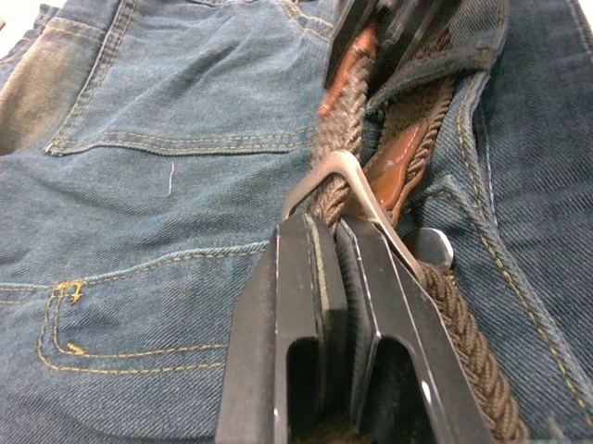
Is the point at (526, 240) or the braided belt at (468, 343) the nearer one?
Options: the point at (526, 240) | the braided belt at (468, 343)
the braided belt at (468, 343)

Can you tell me whether the silver buckle at (345, 180) or the point at (258, 29) is closer to the camera?
Options: the silver buckle at (345, 180) | the point at (258, 29)
the silver buckle at (345, 180)

Does the point at (74, 82) appear closer to the camera than the point at (145, 315) in this picture?
Options: No | Yes
No

